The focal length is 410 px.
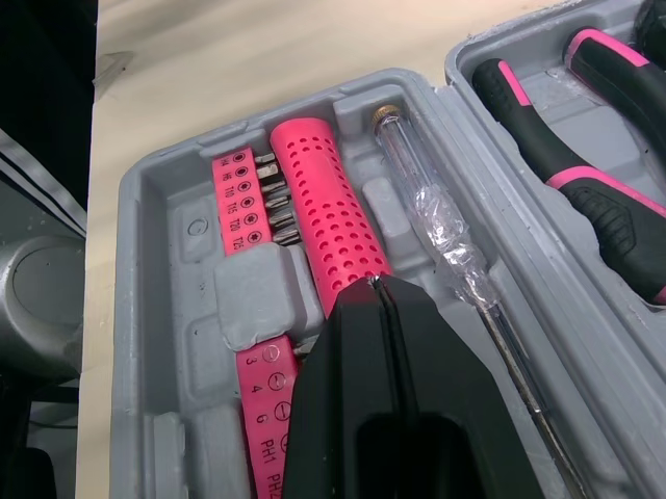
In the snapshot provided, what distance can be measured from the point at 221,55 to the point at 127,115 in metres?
0.06

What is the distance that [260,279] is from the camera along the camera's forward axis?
12.4cm

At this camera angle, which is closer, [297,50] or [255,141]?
[255,141]

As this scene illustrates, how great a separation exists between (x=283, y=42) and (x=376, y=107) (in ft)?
0.33

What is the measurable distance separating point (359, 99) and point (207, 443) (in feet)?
0.42

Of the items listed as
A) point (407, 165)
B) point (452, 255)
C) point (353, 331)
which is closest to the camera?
point (353, 331)

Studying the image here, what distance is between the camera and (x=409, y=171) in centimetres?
14.1

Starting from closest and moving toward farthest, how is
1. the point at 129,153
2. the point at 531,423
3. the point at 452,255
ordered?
the point at 531,423 < the point at 452,255 < the point at 129,153

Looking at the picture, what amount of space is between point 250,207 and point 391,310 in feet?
0.26

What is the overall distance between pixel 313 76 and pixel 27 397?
0.26 m

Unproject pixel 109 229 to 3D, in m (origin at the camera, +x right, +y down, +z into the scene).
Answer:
(-0.099, -0.009, 0.176)

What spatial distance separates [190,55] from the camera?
0.24m

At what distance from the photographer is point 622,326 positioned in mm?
99

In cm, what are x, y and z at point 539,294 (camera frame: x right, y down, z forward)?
(5.2, 1.1, 10.5)

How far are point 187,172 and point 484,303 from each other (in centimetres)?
12.2

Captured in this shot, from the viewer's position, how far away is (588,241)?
0.11 m

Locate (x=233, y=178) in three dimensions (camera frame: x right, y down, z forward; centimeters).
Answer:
(-3.8, -2.7, 15.2)

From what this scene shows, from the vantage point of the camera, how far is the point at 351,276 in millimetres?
117

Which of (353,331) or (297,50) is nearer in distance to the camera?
(353,331)

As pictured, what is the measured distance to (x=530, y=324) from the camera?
105 mm

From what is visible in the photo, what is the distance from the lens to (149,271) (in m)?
0.14

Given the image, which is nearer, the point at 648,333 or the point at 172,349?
the point at 648,333

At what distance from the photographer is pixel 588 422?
3.63 inches
